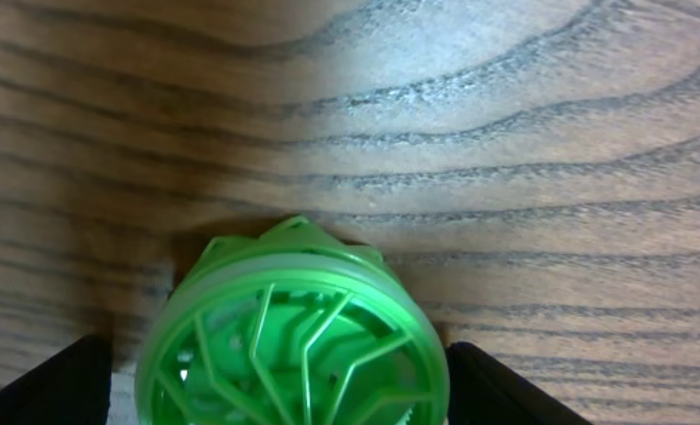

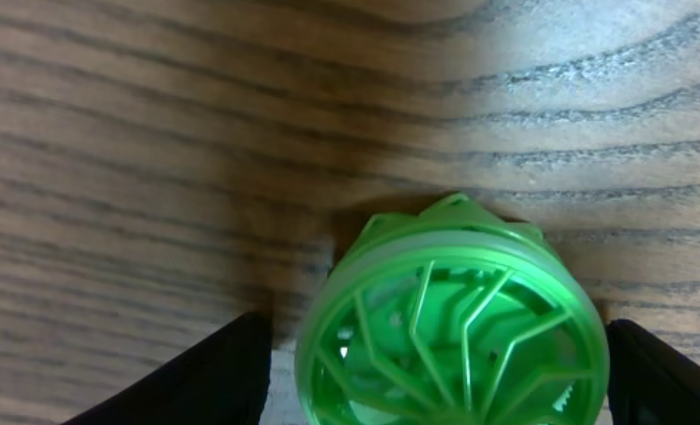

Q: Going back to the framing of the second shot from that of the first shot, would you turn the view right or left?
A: left
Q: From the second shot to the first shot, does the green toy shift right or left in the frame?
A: left
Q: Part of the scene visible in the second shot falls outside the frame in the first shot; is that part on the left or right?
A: left
